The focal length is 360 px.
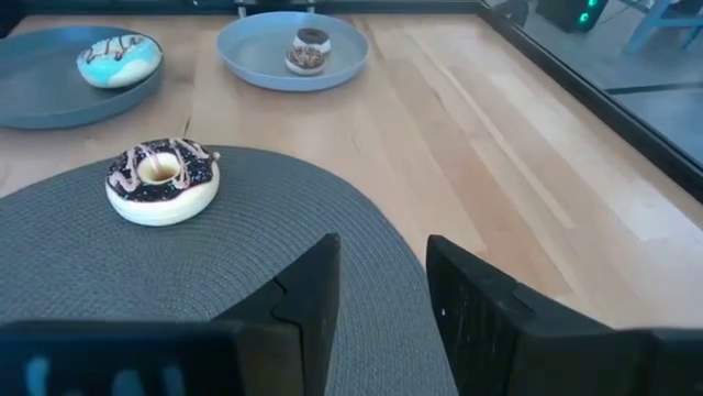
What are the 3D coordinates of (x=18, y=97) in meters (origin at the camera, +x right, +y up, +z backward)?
(-0.341, 0.102, -0.357)

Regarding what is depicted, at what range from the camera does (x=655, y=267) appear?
28.4 cm

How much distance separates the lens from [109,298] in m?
0.23

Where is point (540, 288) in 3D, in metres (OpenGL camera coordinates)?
(0.140, -0.067, -0.261)

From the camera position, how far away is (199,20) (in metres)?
0.52

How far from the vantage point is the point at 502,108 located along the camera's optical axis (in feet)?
1.40

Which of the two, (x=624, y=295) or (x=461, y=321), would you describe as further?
(x=624, y=295)

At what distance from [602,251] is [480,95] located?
0.23 metres

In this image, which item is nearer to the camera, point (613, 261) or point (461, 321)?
point (461, 321)

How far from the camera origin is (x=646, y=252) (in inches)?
11.58

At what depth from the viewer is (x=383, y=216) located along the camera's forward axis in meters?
0.29

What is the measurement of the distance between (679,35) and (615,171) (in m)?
4.14

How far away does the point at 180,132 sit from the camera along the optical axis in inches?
13.60

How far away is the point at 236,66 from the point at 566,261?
0.38 m

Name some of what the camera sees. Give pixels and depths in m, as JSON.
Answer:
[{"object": "brown donut", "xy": [310, 52], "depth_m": 0.434}]

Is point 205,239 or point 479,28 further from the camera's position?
point 479,28

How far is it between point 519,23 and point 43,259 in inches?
28.27

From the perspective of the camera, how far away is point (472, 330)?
2.92 inches
